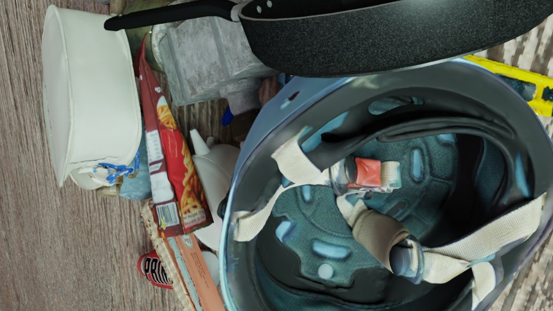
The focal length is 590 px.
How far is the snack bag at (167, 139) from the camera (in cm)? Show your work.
Edge pixels: (141, 43), (200, 229)
True size ~ 21.3 cm
Size in pixels = sqrt((200 - 141)**2 + (229 - 43)**2) = 195 px
Depth = focal length * true size / size in pixels = 590 * 21.3 / 195 = 64.4 cm
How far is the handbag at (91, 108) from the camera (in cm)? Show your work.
Edge pixels: (85, 11), (94, 189)
True size ~ 20.6 cm
Size in pixels = sqrt((94 - 85)**2 + (189 - 11)**2) = 178 px
Depth = focal length * true size / size in pixels = 590 * 20.6 / 178 = 68.3 cm
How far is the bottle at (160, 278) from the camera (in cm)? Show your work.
Edge pixels: (137, 269), (218, 269)
True size ~ 12.1 cm
Size in pixels = 218 - 137 = 81 px
Depth = focal length * true size / size in pixels = 590 * 12.1 / 81 = 88.1 cm
